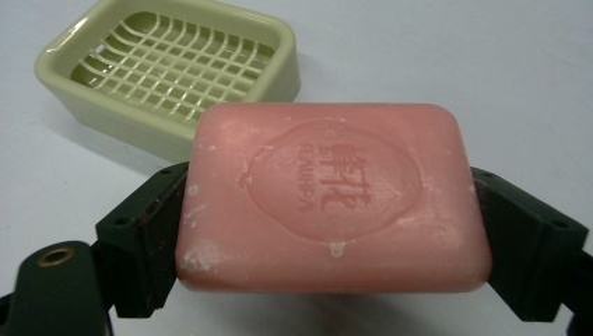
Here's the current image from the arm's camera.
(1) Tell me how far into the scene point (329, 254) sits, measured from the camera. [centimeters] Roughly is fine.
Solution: 7 centimetres.
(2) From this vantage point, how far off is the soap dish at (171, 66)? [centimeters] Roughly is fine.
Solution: 17 centimetres.
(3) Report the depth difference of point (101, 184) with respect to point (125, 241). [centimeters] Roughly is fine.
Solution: 9 centimetres.
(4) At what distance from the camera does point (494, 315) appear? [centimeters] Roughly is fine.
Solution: 12 centimetres.
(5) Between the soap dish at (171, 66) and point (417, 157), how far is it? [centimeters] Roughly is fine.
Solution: 15 centimetres.
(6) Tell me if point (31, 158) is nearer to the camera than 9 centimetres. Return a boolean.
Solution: False
